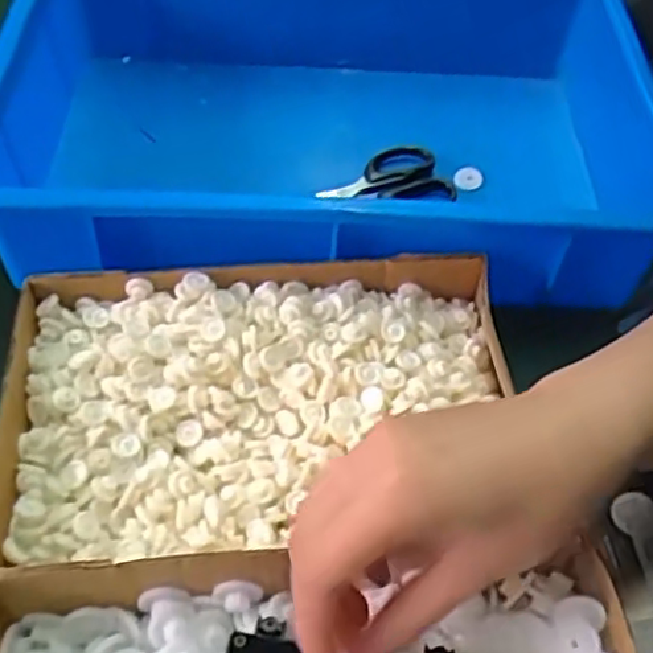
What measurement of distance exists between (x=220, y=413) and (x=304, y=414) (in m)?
0.043

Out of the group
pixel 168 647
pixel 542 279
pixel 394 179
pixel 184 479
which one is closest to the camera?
pixel 168 647

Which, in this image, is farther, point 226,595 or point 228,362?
point 228,362

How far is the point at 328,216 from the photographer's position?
43.3 cm

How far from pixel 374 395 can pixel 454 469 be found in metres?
0.133

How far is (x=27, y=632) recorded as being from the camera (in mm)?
359

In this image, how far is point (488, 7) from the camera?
591mm

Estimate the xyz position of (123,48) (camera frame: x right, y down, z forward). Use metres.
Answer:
(-0.151, -0.208, 0.610)

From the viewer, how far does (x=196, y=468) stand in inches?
16.00

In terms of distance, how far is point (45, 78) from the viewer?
562mm

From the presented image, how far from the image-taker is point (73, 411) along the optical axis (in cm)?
40.6

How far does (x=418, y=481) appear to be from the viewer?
0.283 m

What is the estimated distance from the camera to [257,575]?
36.2 centimetres

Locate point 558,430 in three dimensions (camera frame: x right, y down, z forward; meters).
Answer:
(0.088, 0.039, 0.306)

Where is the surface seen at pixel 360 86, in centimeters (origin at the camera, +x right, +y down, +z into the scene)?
(2.6, -18.6, 62.8)

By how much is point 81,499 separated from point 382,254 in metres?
0.200

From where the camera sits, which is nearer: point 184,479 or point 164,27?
point 184,479

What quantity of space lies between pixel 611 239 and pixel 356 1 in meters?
0.279

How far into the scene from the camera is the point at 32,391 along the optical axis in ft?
1.351

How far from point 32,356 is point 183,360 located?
0.079m

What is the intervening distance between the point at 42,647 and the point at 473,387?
23.7 centimetres

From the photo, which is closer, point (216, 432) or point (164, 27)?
point (216, 432)

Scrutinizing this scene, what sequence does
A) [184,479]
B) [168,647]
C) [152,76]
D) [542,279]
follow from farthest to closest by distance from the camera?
[152,76] → [542,279] → [184,479] → [168,647]
